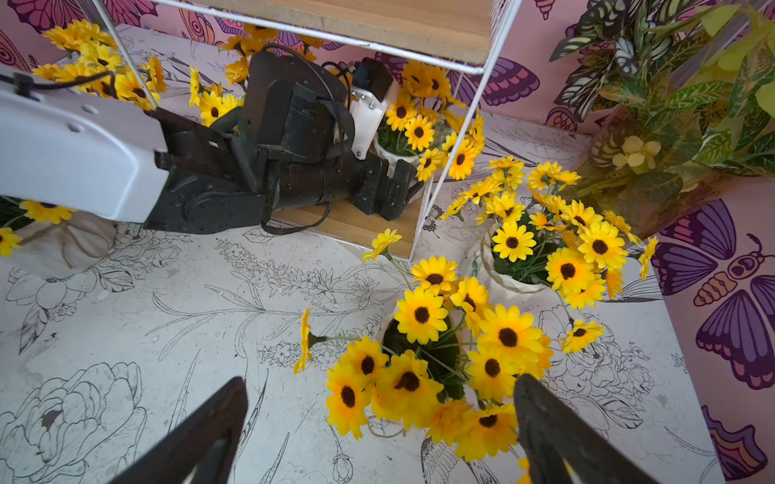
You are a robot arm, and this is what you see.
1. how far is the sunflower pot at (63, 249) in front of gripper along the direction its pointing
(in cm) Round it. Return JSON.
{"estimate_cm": 20}
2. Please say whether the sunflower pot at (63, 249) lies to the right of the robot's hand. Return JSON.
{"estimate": false}
